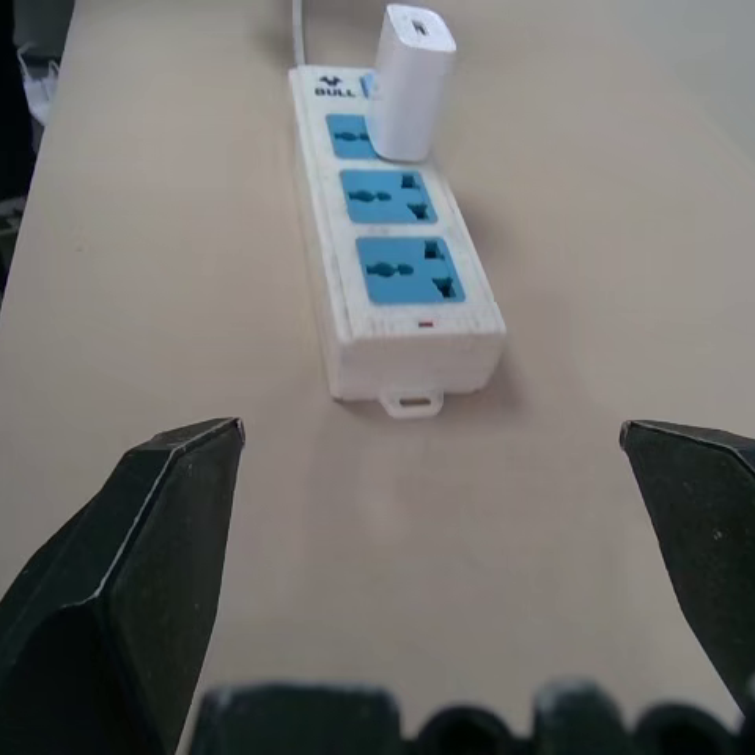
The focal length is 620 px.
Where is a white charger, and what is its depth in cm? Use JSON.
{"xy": [416, 54], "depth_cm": 21.4}
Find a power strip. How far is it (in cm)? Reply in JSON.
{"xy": [409, 318], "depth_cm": 19.1}
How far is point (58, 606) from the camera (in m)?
0.057
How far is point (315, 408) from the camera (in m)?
0.211
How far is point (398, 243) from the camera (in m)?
0.213
